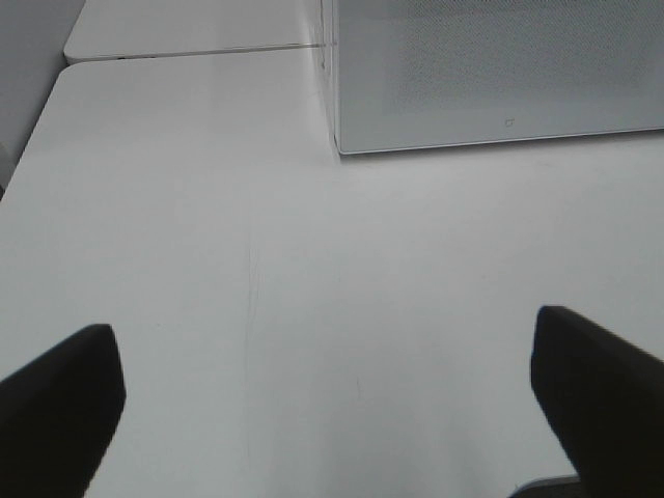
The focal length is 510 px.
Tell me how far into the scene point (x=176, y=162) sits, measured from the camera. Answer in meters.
About 0.556 m from the camera.
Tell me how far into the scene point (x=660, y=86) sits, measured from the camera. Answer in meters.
About 0.504 m from the camera.
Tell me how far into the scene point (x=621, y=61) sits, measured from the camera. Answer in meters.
About 0.480 m from the camera.
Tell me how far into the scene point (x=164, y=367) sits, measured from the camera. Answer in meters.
About 0.397 m from the camera.
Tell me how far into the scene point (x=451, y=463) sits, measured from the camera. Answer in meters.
About 0.343 m from the camera.
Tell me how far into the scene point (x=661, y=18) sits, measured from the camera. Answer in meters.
About 0.450 m from the camera.
